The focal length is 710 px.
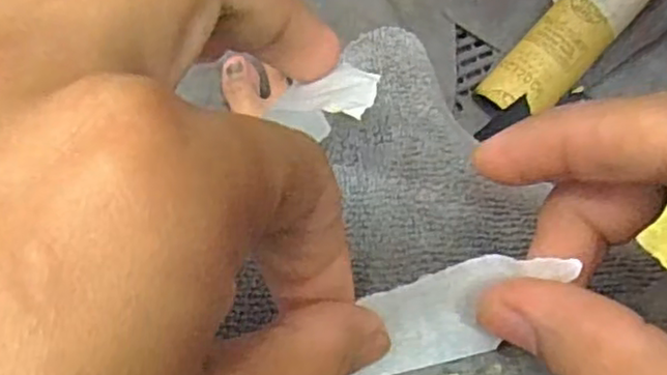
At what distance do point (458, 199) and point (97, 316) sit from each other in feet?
0.40

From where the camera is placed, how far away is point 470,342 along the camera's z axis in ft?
0.53

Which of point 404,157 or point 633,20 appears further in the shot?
point 633,20

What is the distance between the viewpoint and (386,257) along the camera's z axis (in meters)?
0.18

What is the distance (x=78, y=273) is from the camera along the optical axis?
7.7cm

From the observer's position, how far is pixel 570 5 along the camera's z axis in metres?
0.66

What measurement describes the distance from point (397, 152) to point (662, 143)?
0.08m

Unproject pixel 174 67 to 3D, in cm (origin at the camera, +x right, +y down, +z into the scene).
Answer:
(-2.7, -2.0, 12.1)

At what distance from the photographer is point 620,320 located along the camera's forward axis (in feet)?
0.45

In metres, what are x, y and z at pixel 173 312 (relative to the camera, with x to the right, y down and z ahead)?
(-0.019, 0.015, 0.082)

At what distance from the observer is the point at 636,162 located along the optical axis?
12.8cm

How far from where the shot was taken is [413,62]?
20.8 cm

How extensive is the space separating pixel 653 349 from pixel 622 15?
0.59 meters

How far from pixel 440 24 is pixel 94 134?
2.061ft

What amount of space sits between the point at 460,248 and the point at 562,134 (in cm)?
5.1

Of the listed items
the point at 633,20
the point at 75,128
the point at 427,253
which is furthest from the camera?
the point at 633,20

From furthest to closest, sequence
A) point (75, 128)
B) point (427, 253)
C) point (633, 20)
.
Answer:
point (633, 20) > point (427, 253) > point (75, 128)

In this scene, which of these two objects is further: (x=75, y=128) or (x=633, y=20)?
(x=633, y=20)

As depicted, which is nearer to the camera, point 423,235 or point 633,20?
point 423,235

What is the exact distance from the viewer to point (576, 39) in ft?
2.12

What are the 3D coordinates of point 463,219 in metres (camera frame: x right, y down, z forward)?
(0.033, 0.008, 0.182)

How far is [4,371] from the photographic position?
0.236 feet

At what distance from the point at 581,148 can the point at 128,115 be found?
0.287ft
